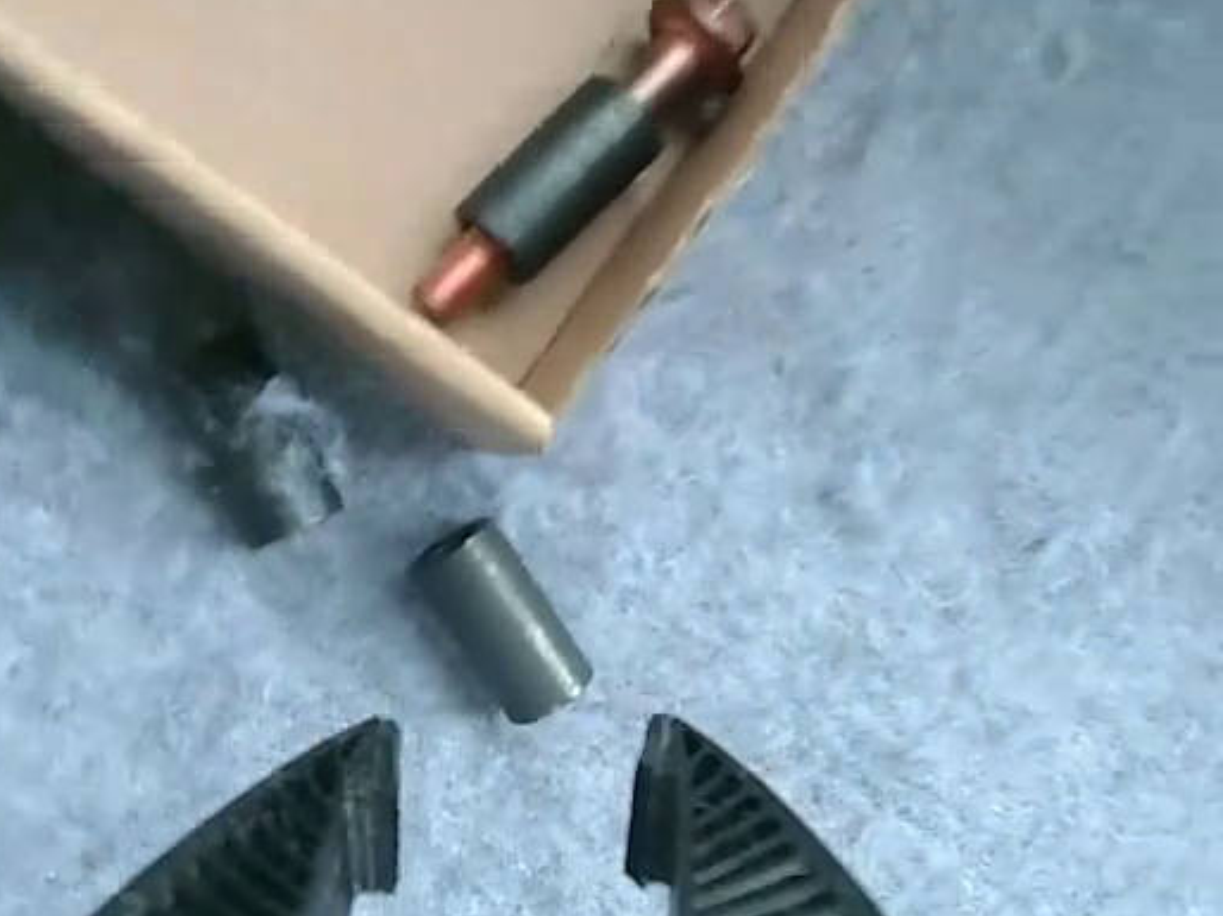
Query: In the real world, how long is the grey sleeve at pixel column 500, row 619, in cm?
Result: 3.6 centimetres end to end.
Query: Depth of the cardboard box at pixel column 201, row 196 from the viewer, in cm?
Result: 13.6 centimetres or so.
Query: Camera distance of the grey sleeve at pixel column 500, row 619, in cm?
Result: Its depth is about 18.5 centimetres.
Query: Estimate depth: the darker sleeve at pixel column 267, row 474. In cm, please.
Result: Looks like 17.5 centimetres.
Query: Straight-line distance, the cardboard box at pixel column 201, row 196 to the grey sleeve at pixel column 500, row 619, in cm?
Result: I'd say 8.5 centimetres.
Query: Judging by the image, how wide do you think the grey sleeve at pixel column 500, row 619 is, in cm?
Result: 1.8 centimetres
